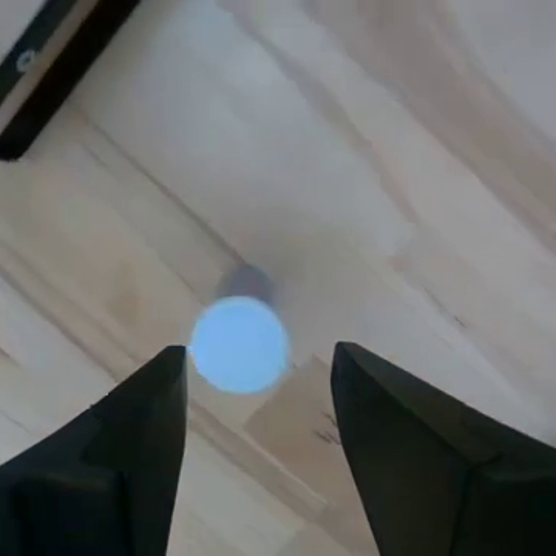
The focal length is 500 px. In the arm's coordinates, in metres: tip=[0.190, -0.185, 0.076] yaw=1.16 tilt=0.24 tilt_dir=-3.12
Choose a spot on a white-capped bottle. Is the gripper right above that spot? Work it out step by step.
White-capped bottle: pixel (240, 343)
Spot straight below the gripper: (261, 336)
Error right in the image: about -0.006 m
Error up in the image: about -0.002 m
Image right, in the arm's axes = (cos(yaw), sin(yaw)) = (cos(1.16), sin(1.16)) = (0.399, 0.917)
Image up, in the arm's axes = (-sin(yaw), cos(yaw)) = (-0.917, 0.399)
Move = error right * image right + error up * image up = -0.006 * (0.399, 0.917) + (-0.002) * (-0.917, 0.399) = (-0.001, -0.006) m
Goal = tip + move = (0.190, -0.185) + (-0.001, -0.006) = (0.189, -0.191) m
Length of the move = sqrt((-0.001)^2 + (-0.006)^2) = 0.006 m
Lined up (within 0.02 m)? 0.006 < 0.02, so yes
